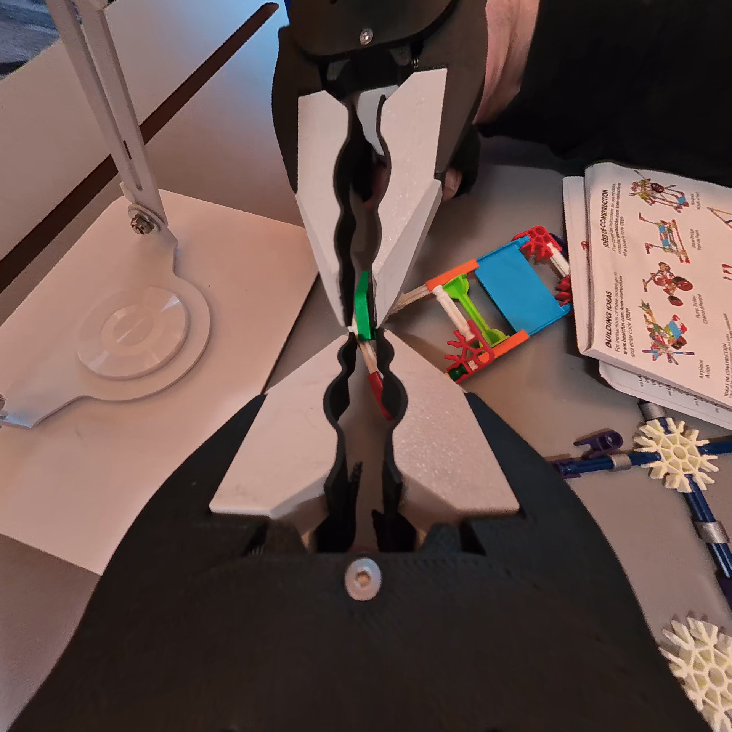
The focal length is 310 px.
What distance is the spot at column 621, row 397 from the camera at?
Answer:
18.3 cm
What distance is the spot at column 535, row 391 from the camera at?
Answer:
18.4 cm
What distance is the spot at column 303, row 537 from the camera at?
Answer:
7.5 cm
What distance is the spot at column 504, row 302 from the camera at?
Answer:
19.2 cm
